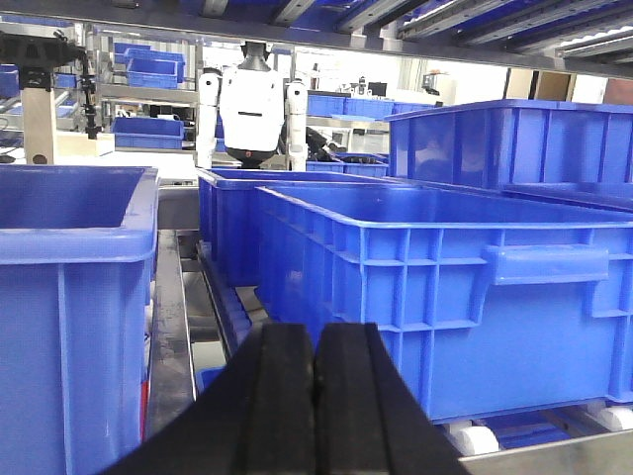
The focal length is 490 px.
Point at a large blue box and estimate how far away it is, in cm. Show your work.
Pixel: (493, 143)
Edge pixels: (509, 100), (512, 182)
Size in the image = sqrt((512 - 509)^2 + (182 - 100)^2) = 82 px
Real size: about 13.8 cm
Depth = focal length * real size / size in the image = 490 * 13.8 / 82 = 82.5 cm
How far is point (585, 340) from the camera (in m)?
0.42
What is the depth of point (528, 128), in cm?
83.3
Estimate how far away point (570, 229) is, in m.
0.38
